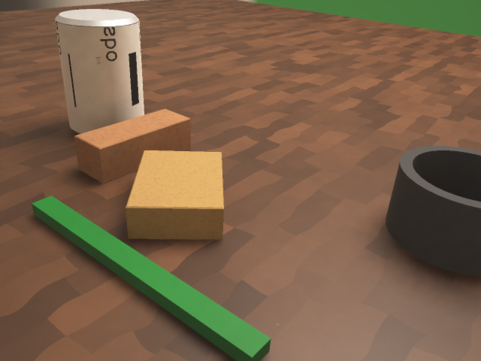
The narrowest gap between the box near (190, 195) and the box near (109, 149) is 1.5 cm.
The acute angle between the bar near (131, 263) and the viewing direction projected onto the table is 53°.
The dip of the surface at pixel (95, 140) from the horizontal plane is 1°.
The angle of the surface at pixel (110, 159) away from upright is 0°.
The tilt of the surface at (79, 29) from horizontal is 89°.
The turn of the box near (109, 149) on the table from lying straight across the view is 50°.
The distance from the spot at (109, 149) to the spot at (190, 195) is 9.2 cm.
